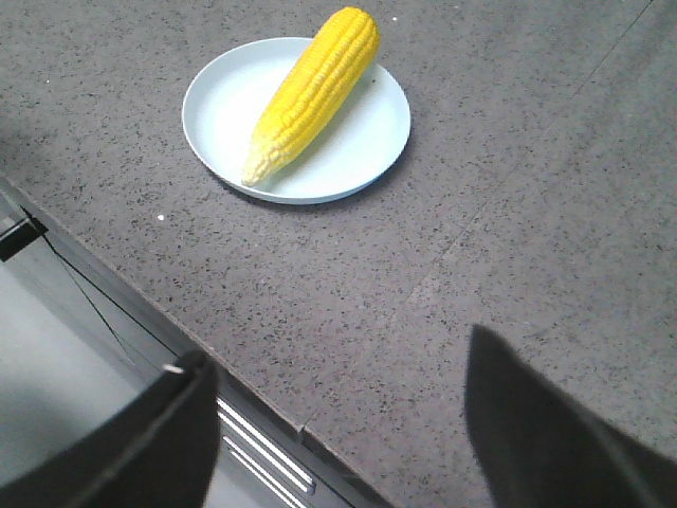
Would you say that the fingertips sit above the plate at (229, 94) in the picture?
No.
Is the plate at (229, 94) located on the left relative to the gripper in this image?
Yes.
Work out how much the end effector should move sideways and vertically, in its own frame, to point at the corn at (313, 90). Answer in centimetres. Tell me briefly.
Shift 2.2 centimetres to the left and 3.9 centimetres up.
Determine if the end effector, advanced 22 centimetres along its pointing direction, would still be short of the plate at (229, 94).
Yes.
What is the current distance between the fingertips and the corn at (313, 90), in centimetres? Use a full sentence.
The distance separating the corn at (313, 90) from the fingertips is 31.7 centimetres.
